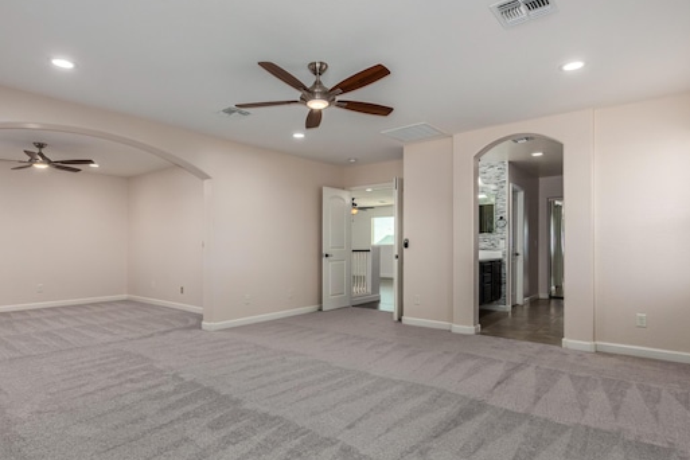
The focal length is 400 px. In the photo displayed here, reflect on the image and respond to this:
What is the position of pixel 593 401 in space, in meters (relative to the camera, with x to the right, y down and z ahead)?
(1.82, 1.26, 2.98)

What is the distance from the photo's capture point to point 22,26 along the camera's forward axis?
267cm

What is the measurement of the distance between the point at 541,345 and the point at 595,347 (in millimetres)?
514

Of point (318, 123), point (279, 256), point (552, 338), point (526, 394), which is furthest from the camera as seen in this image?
point (279, 256)

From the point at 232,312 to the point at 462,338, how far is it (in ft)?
10.4

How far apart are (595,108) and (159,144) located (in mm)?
4962

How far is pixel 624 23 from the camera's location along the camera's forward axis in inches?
112

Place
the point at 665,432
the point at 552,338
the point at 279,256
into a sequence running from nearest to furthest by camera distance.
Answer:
the point at 665,432 → the point at 552,338 → the point at 279,256

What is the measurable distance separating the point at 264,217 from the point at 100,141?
2588mm

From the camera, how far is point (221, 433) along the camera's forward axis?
2.32 m

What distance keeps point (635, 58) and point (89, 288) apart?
9.06 metres

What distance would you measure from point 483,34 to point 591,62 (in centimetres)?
112

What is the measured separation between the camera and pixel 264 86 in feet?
12.3

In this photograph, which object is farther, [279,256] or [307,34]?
[279,256]

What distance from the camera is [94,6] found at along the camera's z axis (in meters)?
2.48

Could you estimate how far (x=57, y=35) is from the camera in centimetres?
280

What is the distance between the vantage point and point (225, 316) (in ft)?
18.1

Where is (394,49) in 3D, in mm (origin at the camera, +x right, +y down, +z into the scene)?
(368, -1367, 3119)

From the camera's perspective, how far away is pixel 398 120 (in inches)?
192

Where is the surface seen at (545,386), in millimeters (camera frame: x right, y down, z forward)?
(1618, 1277, 3279)

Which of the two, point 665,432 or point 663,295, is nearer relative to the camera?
point 665,432

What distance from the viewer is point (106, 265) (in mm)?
8087
